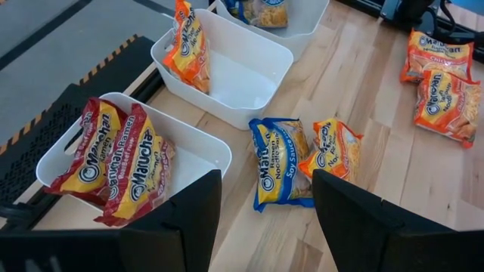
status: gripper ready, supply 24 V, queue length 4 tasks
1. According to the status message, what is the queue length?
4 tasks
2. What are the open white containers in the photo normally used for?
They are normally used for holding and sorting small items.
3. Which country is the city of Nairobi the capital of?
Nairobi is the capital of Kenya.
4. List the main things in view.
Snack packets, white bins, wooden table, black gripper fingers
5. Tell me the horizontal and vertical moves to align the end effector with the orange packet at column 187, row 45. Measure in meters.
Depth aside, aligning with the orange packet at column 187, row 45 needs a move of 0.10 metres left and 0.06 metres up.
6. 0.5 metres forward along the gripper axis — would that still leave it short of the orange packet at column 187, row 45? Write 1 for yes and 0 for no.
0
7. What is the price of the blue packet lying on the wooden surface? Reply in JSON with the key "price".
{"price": "can't tell from the photo"}
